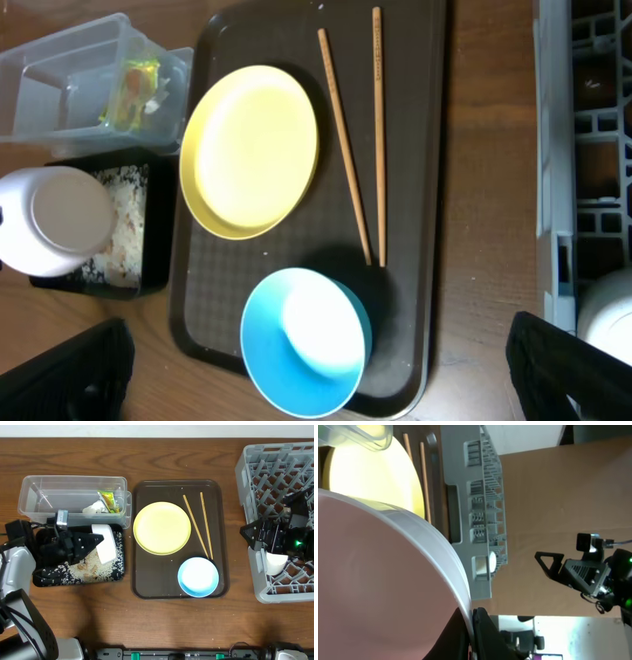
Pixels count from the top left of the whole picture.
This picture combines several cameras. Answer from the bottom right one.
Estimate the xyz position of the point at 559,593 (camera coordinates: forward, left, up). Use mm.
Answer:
(1035, -405, -245)

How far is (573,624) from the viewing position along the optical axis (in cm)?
331.1

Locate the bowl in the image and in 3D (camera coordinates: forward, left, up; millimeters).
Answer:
[343, 569], at (130, 83, -17)

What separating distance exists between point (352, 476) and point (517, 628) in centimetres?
359.1

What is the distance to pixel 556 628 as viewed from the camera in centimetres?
335.9

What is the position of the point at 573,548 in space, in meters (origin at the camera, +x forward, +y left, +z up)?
(1.017, -0.465, -0.029)

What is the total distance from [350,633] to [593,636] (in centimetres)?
387.9

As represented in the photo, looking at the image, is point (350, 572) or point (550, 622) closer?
point (350, 572)

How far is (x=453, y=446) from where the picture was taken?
0.524 m

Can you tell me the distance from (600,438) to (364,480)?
1095 mm

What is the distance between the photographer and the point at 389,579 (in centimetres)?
13.7

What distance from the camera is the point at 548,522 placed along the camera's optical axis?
103.2cm

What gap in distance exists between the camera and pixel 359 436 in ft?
0.416

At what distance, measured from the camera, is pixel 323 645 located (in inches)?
4.96

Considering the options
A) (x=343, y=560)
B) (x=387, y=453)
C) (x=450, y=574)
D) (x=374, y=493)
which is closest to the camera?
(x=450, y=574)

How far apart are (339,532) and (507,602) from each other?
1048 millimetres

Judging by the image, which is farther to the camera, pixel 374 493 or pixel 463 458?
pixel 463 458

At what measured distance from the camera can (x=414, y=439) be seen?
383mm
